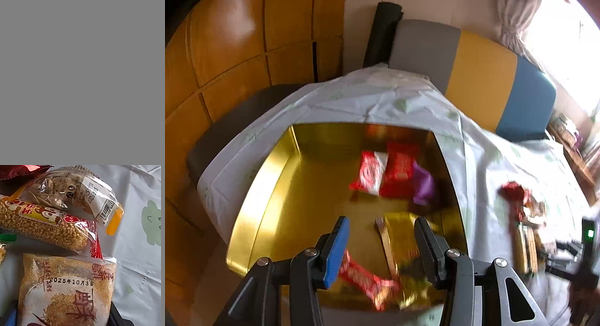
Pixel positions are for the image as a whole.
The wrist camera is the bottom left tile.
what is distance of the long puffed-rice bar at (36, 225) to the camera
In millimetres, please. 120mm
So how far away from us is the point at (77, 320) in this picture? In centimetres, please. 9cm
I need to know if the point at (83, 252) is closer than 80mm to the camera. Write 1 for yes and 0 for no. 0
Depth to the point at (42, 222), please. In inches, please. 5in
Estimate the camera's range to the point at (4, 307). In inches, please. 4in
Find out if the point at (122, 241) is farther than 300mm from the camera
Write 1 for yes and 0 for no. 0
